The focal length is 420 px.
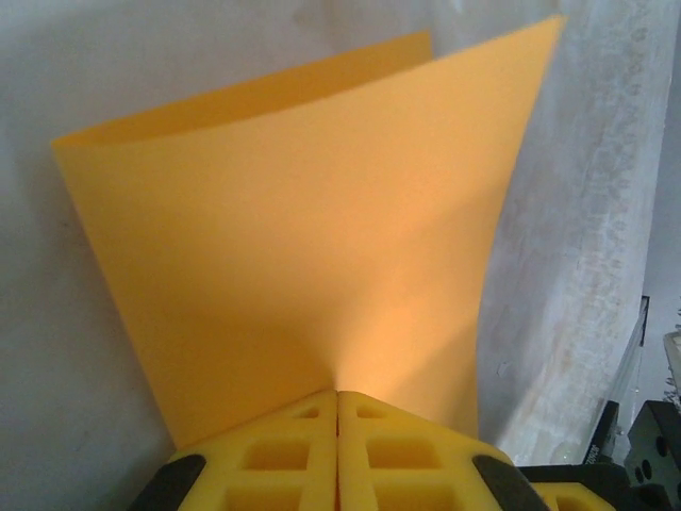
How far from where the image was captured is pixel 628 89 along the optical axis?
291mm

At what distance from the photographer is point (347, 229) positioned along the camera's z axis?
0.301 feet

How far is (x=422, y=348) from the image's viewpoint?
0.408 feet

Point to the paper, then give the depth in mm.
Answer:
(310, 235), 85 mm

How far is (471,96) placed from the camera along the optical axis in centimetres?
11.9

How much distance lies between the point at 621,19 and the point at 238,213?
293 millimetres

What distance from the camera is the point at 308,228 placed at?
8.4cm

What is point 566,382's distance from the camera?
284mm

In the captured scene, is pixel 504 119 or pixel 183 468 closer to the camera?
pixel 183 468

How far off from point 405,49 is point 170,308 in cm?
7.9

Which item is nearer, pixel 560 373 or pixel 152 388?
pixel 152 388

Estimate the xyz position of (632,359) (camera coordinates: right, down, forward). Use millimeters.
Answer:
(403, 135, 558)

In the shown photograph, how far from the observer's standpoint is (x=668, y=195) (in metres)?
0.524

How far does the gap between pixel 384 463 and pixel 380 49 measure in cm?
8.5

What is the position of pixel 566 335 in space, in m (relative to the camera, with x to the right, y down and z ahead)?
(0.148, 0.049, 0.264)

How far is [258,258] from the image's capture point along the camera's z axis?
3.02 inches

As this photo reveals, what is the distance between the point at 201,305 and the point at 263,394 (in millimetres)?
25

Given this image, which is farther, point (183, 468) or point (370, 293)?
point (370, 293)
